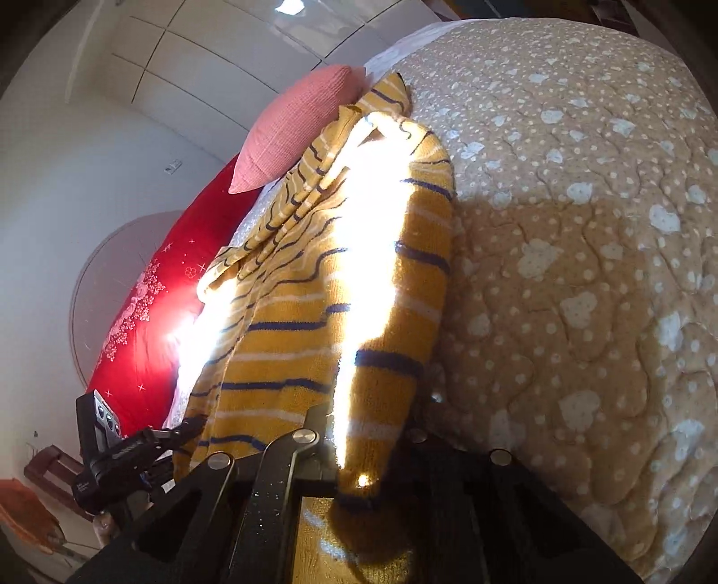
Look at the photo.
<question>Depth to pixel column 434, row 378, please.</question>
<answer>approx. 4.3 inches</answer>
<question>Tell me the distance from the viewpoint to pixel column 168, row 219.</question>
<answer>approx. 63.4 inches</answer>
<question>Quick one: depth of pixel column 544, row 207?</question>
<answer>approx. 3.8 inches</answer>
